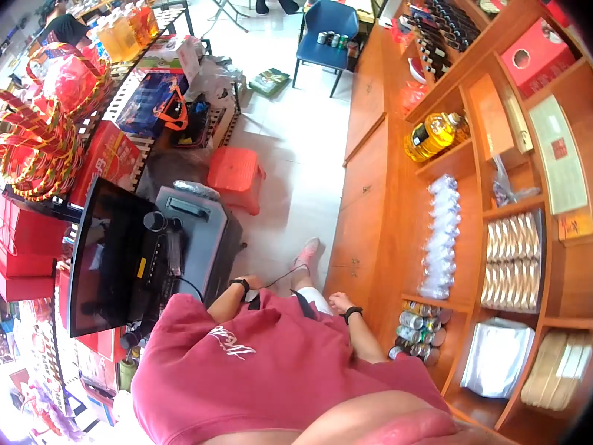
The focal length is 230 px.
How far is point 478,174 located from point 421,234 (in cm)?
43.6

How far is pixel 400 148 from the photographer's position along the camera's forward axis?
3.278 ft

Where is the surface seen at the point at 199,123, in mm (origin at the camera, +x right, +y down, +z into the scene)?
(-507, -525, 1039)

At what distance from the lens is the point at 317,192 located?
1.715 metres

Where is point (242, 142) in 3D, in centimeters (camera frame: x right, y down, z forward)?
(-42.5, -63.8, 169.4)

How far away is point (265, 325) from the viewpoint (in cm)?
43.9

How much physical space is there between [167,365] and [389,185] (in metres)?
1.021

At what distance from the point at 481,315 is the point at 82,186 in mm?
1391

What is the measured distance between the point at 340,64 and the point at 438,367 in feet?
7.071

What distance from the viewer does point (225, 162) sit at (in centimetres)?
126.8

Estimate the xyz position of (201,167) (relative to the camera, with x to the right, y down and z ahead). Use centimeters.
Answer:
(-54.6, -32.1, 120.0)

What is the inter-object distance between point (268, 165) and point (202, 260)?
118.3cm

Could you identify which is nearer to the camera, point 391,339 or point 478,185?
point 478,185

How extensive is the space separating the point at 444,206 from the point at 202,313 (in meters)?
1.035

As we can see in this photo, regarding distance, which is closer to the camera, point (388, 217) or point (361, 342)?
point (361, 342)

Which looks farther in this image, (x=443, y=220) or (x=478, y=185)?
(x=443, y=220)

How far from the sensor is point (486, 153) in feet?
1.930

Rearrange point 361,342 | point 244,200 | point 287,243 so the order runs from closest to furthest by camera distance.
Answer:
point 361,342, point 244,200, point 287,243

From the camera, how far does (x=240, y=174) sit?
4.149ft

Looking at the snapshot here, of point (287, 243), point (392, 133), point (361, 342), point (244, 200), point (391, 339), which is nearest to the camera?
point (361, 342)

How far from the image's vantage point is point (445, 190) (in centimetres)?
88.9

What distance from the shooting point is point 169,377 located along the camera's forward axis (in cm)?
18.3

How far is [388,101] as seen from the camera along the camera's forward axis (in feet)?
3.476
